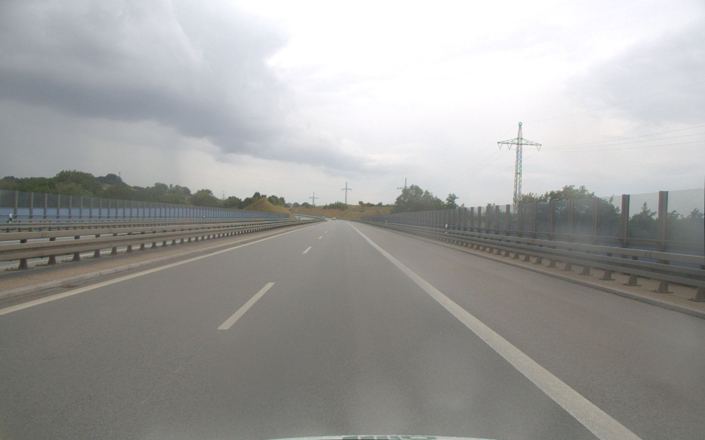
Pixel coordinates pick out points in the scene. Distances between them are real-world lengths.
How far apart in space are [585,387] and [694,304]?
21.1ft

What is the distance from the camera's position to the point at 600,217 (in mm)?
18808

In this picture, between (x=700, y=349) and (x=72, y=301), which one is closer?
(x=700, y=349)

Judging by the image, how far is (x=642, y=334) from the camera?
8.17 m

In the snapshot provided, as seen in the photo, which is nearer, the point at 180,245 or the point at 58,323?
the point at 58,323

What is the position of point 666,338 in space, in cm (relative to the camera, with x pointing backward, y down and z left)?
(-794, 156, -412)

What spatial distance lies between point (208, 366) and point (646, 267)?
34.4 feet

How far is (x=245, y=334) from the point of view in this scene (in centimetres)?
776

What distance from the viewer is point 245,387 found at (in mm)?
5293

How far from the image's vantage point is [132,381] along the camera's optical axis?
5510mm

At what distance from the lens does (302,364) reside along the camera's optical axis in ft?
20.5

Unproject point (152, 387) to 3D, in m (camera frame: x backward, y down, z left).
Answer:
(-5.33, 1.47, 1.85)

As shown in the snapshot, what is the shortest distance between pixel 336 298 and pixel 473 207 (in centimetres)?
2645

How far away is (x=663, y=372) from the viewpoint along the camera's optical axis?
606 centimetres

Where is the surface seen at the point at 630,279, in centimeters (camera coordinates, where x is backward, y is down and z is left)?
(-1489, 151, -684)

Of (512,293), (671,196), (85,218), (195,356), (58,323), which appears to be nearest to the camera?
(195,356)

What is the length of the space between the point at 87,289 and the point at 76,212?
135 feet

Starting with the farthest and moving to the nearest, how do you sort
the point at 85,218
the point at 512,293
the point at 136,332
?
the point at 85,218 > the point at 512,293 > the point at 136,332

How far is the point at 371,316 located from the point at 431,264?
11.3m

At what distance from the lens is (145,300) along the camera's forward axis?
1087 centimetres

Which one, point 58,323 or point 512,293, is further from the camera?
point 512,293

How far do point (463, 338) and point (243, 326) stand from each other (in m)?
3.02

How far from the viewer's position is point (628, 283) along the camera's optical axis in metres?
13.8
